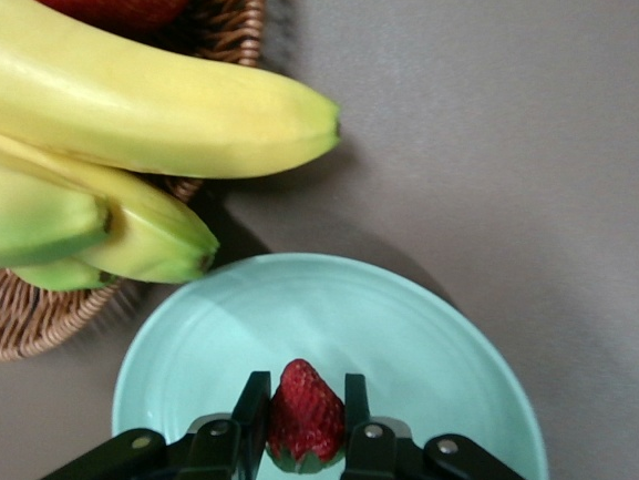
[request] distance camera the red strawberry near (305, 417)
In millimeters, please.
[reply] It's 134 mm away.
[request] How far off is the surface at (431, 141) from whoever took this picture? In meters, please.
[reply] I'd say 0.185 m.
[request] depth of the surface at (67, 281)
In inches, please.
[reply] 6.9 in or so.
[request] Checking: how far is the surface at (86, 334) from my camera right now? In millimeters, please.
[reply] Around 241 mm.
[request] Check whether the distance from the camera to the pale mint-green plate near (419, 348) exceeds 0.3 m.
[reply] nope
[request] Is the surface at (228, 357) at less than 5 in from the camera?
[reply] nope
